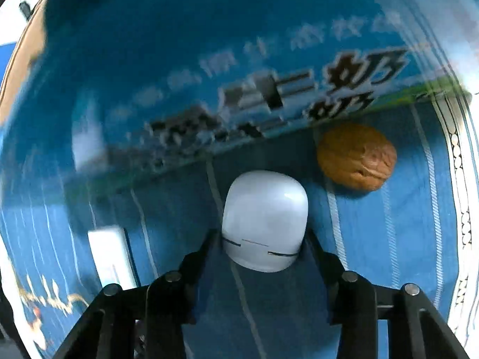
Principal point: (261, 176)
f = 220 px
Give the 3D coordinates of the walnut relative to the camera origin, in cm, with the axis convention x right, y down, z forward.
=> 4.4, -0.9, 9.2
